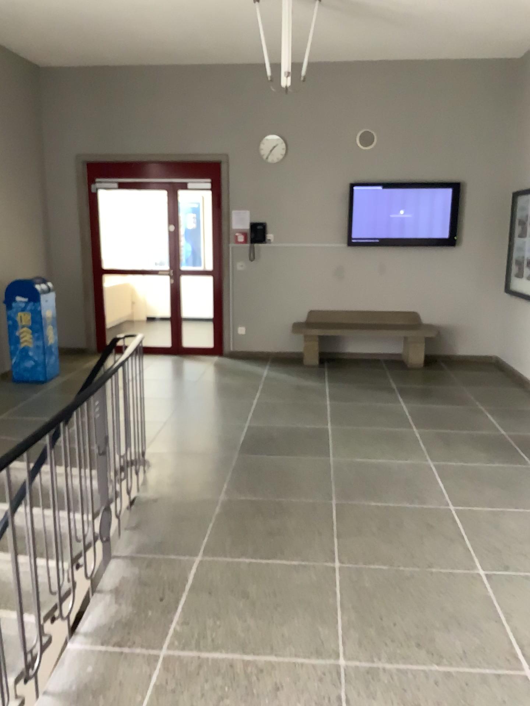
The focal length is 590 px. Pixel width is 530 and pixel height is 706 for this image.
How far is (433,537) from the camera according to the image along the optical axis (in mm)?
3125

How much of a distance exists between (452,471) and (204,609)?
210cm

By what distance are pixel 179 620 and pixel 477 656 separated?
1189mm

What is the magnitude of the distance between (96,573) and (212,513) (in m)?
0.82

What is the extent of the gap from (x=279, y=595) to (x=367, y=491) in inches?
47.5

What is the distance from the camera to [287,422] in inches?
195

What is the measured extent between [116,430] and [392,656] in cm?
187

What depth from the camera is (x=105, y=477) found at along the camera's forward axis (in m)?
2.94

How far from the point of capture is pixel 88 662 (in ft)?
7.28

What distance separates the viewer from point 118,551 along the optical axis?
2982 millimetres

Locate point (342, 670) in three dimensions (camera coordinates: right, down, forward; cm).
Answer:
(29, 121, 219)

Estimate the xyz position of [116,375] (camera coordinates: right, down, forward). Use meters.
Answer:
(-0.93, 0.19, 3.73)

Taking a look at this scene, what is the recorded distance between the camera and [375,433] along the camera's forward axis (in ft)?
15.3

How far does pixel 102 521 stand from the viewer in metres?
2.86

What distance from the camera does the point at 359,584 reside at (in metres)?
2.71

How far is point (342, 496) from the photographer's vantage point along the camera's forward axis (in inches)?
142

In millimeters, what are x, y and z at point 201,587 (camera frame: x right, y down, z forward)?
(-284, 1104, 2695)
